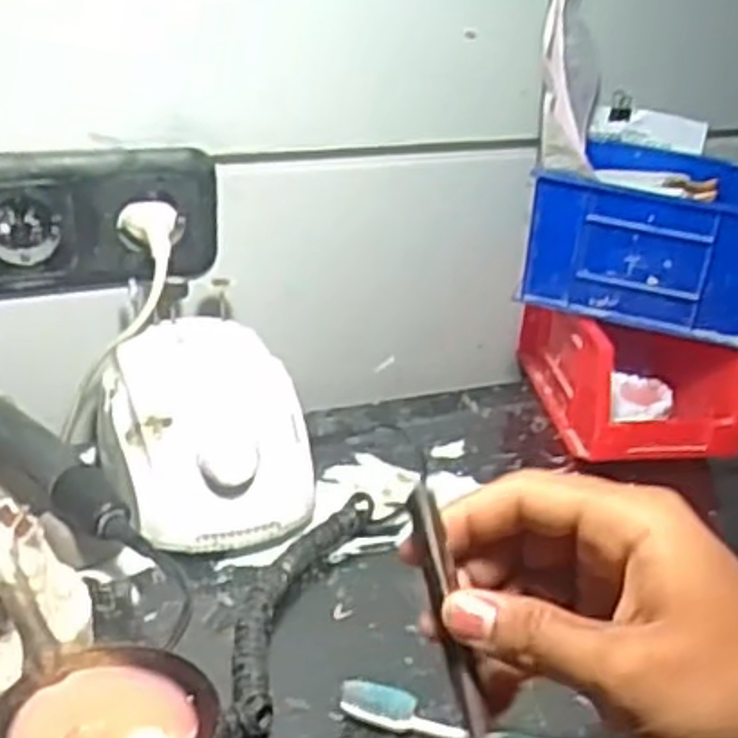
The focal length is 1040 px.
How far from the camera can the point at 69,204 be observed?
1.945 ft

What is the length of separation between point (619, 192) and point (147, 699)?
0.40 metres

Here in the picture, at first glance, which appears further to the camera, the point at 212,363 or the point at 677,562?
the point at 212,363

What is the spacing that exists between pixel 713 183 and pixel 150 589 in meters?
0.41

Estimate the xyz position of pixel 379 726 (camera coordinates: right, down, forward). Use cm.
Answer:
(0.5, 16.2, 46.2)

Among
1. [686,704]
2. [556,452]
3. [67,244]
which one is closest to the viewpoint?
[686,704]

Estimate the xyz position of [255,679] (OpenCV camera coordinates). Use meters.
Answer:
(-0.052, 0.141, 0.467)

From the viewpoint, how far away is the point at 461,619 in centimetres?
34.3

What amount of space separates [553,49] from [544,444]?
0.25 metres

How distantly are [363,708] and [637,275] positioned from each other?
1.022ft

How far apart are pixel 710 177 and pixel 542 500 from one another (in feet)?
1.23

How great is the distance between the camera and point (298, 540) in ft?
1.82

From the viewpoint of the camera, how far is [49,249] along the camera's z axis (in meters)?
0.61

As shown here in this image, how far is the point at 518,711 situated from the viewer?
48.3cm

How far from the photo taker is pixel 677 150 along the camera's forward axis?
0.70 meters

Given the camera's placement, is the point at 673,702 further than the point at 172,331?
No

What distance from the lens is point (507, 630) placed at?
1.098 feet

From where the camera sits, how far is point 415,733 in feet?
1.51

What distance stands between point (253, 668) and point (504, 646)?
0.17 metres

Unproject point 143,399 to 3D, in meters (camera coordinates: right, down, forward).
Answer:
(-0.121, 0.017, 0.565)

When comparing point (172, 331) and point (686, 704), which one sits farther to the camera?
point (172, 331)

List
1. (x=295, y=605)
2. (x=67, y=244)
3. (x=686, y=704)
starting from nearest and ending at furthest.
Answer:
(x=686, y=704)
(x=295, y=605)
(x=67, y=244)

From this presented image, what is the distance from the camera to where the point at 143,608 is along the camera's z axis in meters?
0.53
